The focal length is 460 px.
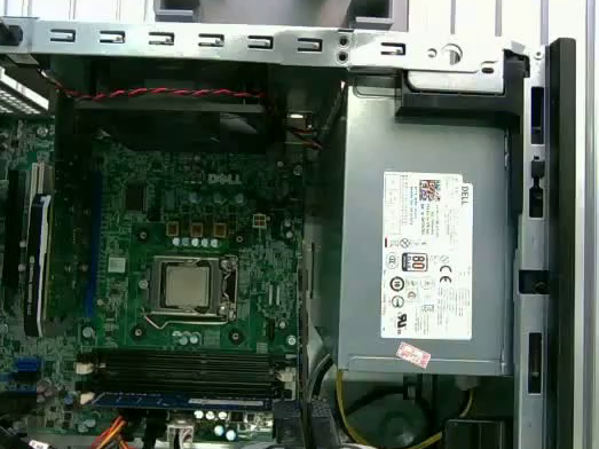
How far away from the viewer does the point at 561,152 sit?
20.8 cm

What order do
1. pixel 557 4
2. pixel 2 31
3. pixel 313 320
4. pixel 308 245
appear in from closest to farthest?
pixel 2 31 < pixel 313 320 < pixel 308 245 < pixel 557 4

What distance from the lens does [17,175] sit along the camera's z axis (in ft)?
1.100

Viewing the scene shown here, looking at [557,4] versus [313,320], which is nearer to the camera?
[313,320]

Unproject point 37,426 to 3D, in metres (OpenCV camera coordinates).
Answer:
(-0.198, 0.153, 0.328)

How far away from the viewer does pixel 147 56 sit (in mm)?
198

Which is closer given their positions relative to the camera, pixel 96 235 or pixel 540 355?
pixel 540 355

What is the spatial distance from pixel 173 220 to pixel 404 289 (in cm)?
20.1

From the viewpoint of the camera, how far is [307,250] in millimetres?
355

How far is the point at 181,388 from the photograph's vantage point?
336 mm

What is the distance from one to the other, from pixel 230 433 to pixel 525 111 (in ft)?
0.935

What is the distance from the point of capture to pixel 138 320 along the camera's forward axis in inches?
13.43

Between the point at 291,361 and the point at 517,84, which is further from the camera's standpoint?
the point at 291,361

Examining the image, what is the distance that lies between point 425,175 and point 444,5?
0.235m

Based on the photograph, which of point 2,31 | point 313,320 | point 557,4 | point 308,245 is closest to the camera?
point 2,31

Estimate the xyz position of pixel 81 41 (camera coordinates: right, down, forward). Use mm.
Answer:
(-96, -81, 196)

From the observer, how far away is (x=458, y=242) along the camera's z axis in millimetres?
217

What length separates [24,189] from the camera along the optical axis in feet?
1.107

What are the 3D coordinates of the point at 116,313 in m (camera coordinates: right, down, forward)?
(-0.141, 0.068, 0.340)

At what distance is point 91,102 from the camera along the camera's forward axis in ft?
0.683

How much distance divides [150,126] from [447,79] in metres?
0.152

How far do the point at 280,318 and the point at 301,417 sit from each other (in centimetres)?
21.4
